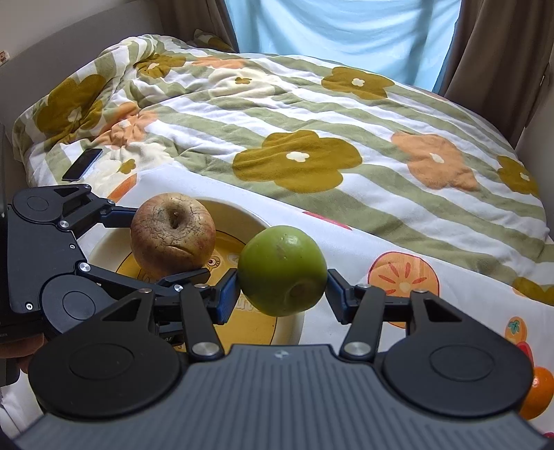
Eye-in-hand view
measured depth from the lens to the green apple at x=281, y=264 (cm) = 11.7
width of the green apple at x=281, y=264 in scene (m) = 0.044
